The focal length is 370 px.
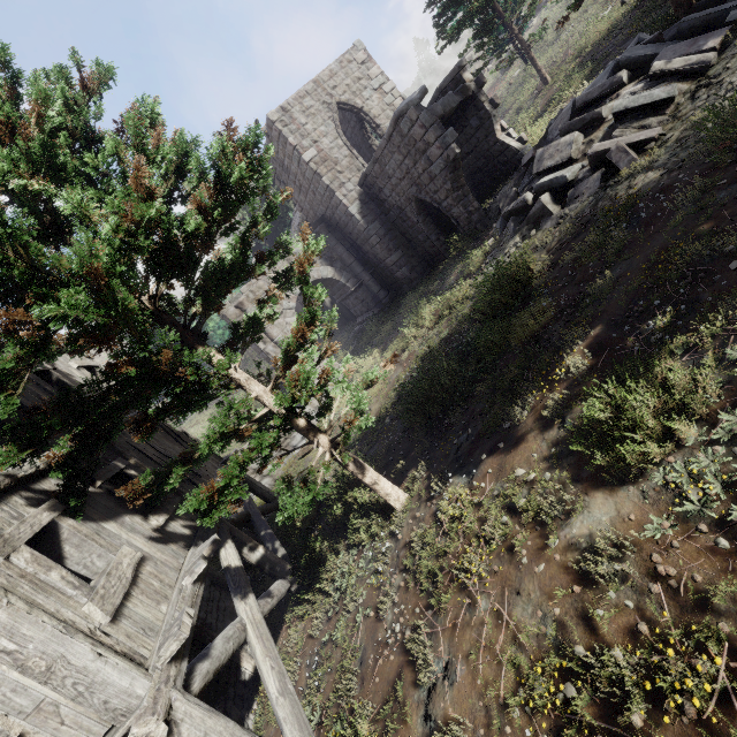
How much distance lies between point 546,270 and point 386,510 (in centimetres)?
615

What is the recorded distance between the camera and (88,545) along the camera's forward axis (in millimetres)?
4867

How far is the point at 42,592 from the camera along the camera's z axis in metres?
3.81

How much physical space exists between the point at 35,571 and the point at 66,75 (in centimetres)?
616

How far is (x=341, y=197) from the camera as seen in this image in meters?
16.7

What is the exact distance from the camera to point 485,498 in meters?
5.19

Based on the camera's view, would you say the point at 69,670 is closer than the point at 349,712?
Yes

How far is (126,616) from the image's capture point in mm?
4312

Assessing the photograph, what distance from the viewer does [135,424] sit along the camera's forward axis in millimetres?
4543

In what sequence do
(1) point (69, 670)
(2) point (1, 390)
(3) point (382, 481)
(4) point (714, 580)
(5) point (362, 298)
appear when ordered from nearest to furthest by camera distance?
(4) point (714, 580), (1) point (69, 670), (2) point (1, 390), (3) point (382, 481), (5) point (362, 298)

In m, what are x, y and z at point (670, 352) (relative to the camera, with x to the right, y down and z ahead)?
(3.45, -0.18, 4.21)

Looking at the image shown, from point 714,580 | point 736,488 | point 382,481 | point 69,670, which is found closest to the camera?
point 714,580

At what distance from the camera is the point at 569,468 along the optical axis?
429cm

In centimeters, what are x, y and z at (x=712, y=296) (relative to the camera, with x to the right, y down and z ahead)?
(389, -81, 417)

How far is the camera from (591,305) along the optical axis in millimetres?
5715

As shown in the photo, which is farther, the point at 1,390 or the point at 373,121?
the point at 373,121

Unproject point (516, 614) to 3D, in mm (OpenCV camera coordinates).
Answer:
(1529, 2540, 3807)

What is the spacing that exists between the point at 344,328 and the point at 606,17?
20315 millimetres

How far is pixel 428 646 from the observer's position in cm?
459

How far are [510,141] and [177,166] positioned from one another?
13.2 meters

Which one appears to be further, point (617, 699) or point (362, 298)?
point (362, 298)

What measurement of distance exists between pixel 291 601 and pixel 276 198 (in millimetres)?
8515

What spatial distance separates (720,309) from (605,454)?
208cm
